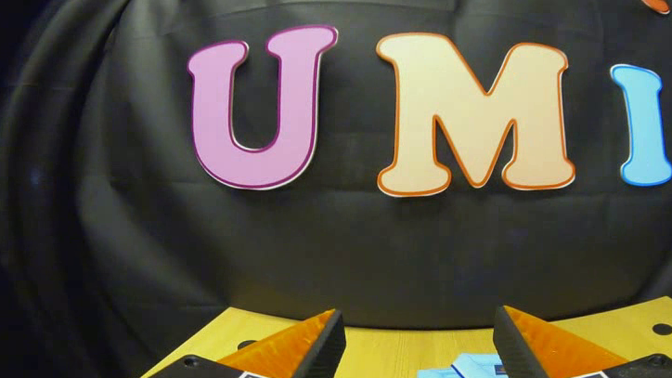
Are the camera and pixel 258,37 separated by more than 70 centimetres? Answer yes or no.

no

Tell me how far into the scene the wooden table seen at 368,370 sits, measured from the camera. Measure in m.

That's 0.397 metres.

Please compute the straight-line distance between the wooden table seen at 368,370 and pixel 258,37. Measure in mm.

Looks like 671 millimetres.

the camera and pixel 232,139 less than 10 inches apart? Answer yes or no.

no

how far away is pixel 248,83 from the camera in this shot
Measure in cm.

47.9 centimetres, roughly.

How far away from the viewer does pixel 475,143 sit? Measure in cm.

Approximately 39.6 centimetres.

